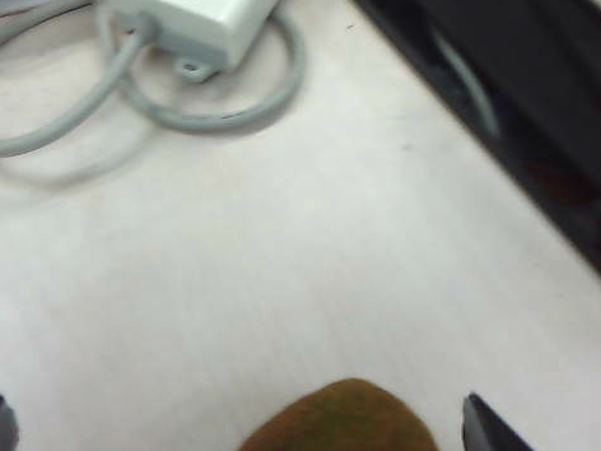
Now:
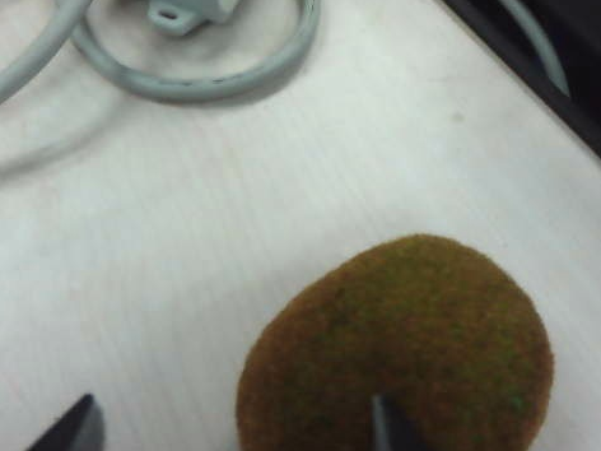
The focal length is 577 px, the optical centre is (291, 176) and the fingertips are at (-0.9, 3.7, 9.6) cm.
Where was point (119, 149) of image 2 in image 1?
[149, 168]
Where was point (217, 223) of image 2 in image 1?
[222, 225]
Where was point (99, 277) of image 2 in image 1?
[133, 262]
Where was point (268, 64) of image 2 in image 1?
[264, 104]
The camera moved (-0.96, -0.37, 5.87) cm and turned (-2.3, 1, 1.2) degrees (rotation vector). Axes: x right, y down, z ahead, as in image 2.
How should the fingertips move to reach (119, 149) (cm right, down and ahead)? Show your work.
In image 1: (149, 168)
Lens distortion: small
With the camera's turn undone = (149, 168) rotated by (2.3, -1, -1.2) degrees = (138, 148)
Disparity in x = 138 - 119 = 19 px
Pixels from centre = 138 - 291 = -153 px
Depth = (focal length · move right - pixels from centre · move ahead) / disparity = (577 · (-0.96) - (-153) · 5.87) / 19 = (-553.92 - (-898.11)) / 19 = 344.19 / 19 = 18.1 cm
Right of the camera = (x - centre x) · depth / focal length = (119 - 291) · 18.1 / 577 = -5.4 cm
Down from the camera = (y - centre y) · depth / focal length = (149 - 176) · 18.1 / 577 = -0.8 cm
From the fingertips = (right, down, depth) - fingertips = (-5.4, -0.8, 18.1) - (-0.9, 3.7, 9.6) = (-4.5, -4.5, 8.5) cm
Between the fingers? no
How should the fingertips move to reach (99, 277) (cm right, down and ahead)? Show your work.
In image 1: (133, 262)
Lens distortion: small
With the camera's turn undone = (133, 262) rotated by (2.3, -1, -1.2) degrees = (125, 242)
Disparity in y = 242 - 277 = -35 px
Pixels from centre = 242 - 176 = 66 px
Depth = (focal length · move down - pixels from centre · move ahead) / disparity = (577 · (-0.37) - 66 · 5.87) / (-35) = (-213.49 - 387.42) / (-35) = -600.91 / (-35) = 17.2 cm
Right of the camera = (x - centre x) · depth / focal length = (99 - 291) · 17.2 / 577 = -5.7 cm
Down from the camera = (y - centre y) · depth / focal length = (277 - 176) · 17.2 / 577 = 3.0 cm
From the fingertips = (right, down, depth) - fingertips = (-5.7, 3.0, 17.2) - (-0.9, 3.7, 9.6) = (-4.8, -0.7, 7.6) cm
Between the fingers? no
